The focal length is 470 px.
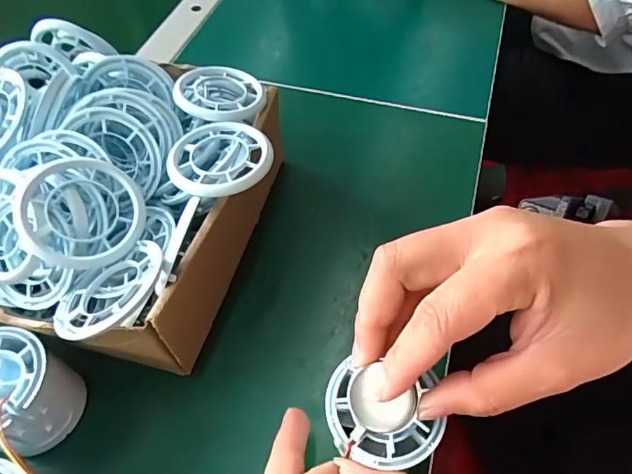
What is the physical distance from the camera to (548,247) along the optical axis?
0.171m

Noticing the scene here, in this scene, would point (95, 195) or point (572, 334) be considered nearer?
point (572, 334)

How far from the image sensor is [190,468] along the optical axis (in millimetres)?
254

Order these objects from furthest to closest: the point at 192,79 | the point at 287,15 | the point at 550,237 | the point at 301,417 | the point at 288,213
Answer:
1. the point at 287,15
2. the point at 288,213
3. the point at 192,79
4. the point at 301,417
5. the point at 550,237

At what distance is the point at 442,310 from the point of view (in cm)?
18.0

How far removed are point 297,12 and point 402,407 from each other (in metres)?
0.535

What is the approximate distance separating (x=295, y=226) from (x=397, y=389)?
0.592ft

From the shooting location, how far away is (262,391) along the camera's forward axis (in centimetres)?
27.4

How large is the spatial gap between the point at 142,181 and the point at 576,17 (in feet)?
1.494

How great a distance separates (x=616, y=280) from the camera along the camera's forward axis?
0.180 metres

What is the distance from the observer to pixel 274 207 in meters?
0.359

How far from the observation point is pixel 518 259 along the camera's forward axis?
17.1 centimetres

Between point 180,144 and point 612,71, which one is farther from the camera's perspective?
point 612,71

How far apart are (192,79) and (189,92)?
0.016 metres

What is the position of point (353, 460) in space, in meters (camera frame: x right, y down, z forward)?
(0.017, 0.099, 0.207)

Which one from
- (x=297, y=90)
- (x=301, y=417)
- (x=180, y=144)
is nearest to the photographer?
(x=301, y=417)

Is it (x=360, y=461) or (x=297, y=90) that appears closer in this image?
(x=360, y=461)

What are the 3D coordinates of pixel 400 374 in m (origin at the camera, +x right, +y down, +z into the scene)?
(0.035, 0.056, 0.189)

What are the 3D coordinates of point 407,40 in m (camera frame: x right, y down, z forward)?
(0.112, -0.239, 0.566)

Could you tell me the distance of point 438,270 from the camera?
192mm

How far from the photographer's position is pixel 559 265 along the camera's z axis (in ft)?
0.561

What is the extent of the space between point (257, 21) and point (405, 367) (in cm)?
51.9

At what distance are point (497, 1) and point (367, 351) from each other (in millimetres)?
434
